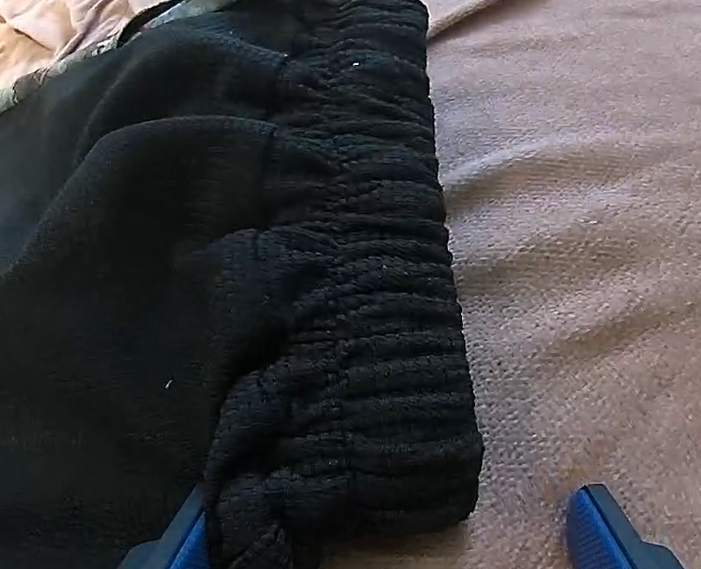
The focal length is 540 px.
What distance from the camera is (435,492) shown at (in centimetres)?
9.7

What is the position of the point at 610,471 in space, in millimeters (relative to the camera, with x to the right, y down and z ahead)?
(51, 36, 96)

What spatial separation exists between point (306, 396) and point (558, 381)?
0.05m

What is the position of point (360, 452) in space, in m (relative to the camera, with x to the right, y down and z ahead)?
(0.002, 0.031, 0.099)

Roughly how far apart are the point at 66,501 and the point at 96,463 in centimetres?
1.4

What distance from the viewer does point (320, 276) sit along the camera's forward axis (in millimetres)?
114

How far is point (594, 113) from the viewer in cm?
14.7

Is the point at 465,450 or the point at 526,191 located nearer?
the point at 465,450

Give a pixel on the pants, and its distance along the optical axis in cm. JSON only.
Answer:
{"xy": [55, 283], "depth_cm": 12.8}

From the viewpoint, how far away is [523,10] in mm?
191

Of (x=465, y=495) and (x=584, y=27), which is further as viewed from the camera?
(x=584, y=27)

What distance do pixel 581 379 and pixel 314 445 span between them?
0.186 feet

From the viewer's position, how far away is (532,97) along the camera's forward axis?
15.8cm

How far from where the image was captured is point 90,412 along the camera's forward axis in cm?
11.9

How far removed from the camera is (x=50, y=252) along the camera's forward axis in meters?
0.13

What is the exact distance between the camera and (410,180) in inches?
4.88

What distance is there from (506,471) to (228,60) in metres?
0.12

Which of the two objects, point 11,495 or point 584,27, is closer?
point 11,495
